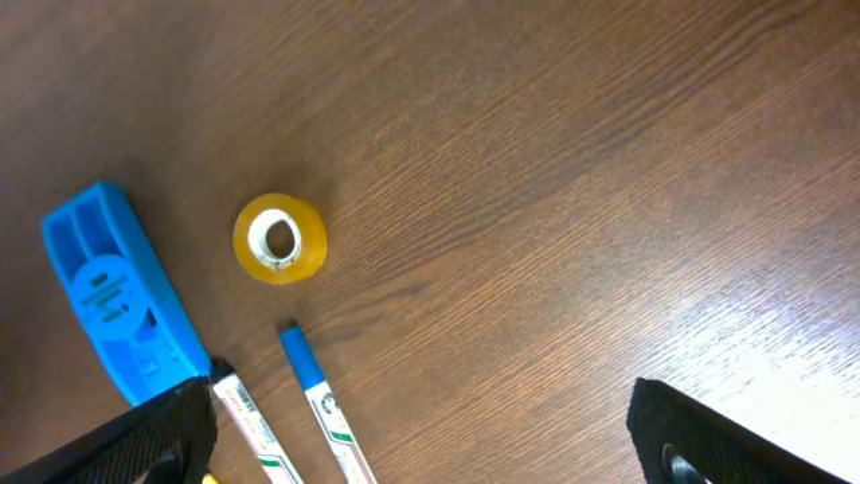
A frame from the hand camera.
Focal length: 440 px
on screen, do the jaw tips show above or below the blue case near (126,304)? below
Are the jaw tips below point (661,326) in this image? yes
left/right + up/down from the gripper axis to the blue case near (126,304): left by 188 mm, down by 78 mm
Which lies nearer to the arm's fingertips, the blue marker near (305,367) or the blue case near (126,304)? the blue marker
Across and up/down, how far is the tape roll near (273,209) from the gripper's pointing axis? left by 95 mm, down by 22 mm
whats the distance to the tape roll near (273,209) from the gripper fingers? 204 mm
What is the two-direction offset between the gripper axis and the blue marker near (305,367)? left by 75 mm, down by 112 mm
